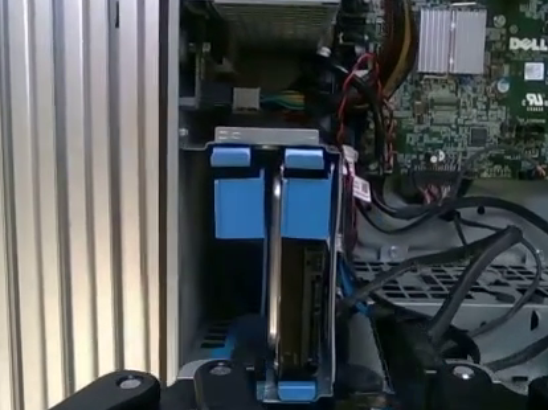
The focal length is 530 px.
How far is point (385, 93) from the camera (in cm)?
30.2
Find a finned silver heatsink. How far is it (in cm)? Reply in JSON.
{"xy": [452, 42], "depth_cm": 34.9}
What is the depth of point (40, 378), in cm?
38.4
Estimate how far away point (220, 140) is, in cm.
22.3
